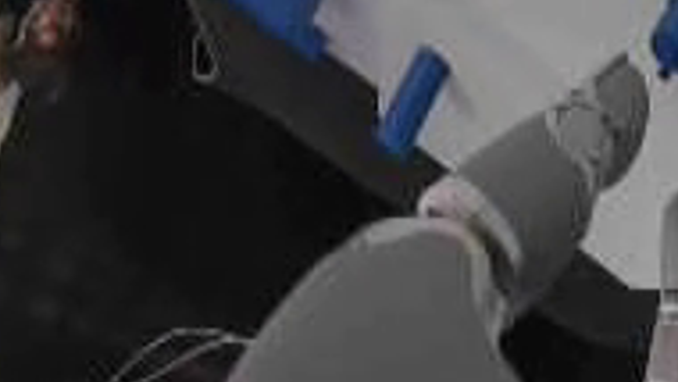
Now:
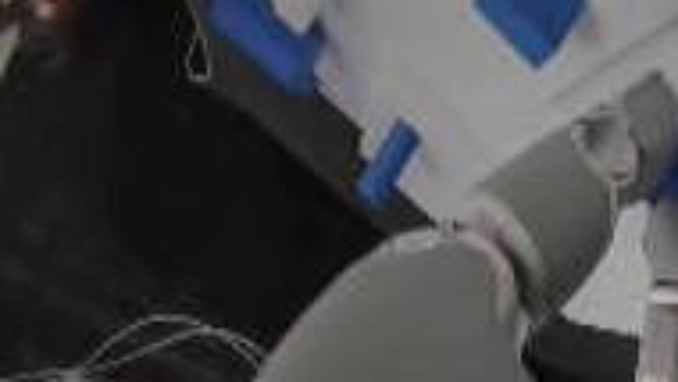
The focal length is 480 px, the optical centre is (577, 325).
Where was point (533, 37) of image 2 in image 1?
out of view
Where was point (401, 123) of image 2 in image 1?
[424, 54]
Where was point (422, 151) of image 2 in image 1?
[451, 85]
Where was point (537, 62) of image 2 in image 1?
out of view
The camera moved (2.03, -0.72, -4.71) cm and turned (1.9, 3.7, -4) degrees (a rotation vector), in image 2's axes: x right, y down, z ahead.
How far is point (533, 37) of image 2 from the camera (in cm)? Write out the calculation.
Match in image 1: out of view, so can't triangulate
Depth by eye ≈ 10.4 cm
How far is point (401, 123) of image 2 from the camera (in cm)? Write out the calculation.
Match in image 1: (424, 54)
Lens distortion: too large to triangulate
Depth by eye ≈ 22.3 cm
